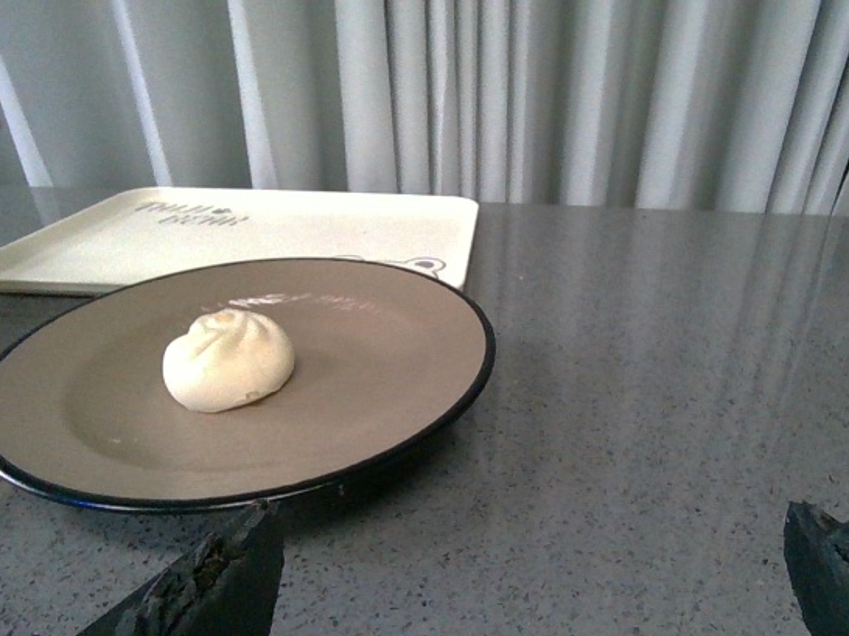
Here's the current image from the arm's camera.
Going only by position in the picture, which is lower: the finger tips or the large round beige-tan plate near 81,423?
the finger tips
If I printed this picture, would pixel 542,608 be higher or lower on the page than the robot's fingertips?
lower
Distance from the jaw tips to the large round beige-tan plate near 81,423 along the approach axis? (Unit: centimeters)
13.6
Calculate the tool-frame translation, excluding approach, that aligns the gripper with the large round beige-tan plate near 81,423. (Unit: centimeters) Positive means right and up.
[-17.0, -7.4]
